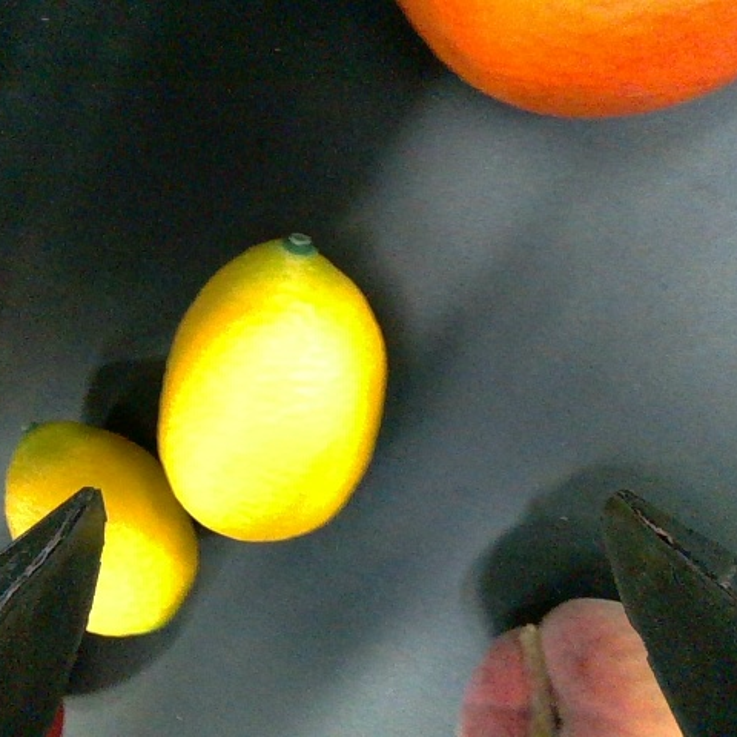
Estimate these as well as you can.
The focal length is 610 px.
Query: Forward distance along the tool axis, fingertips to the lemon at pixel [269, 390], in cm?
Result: 5.1 cm
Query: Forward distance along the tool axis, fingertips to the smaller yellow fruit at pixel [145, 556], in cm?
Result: 6.4 cm
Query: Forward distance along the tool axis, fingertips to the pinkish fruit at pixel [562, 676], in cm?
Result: 2.7 cm
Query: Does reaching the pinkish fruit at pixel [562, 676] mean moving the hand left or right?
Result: Right
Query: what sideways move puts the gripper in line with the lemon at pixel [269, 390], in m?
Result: 0.015 m left
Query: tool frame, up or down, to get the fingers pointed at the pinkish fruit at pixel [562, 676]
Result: Down
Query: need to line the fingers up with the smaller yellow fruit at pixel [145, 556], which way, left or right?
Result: Left
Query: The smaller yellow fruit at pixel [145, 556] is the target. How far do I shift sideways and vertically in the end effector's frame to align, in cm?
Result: 5.8 cm left and 7.8 cm down
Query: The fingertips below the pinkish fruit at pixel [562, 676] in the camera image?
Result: No
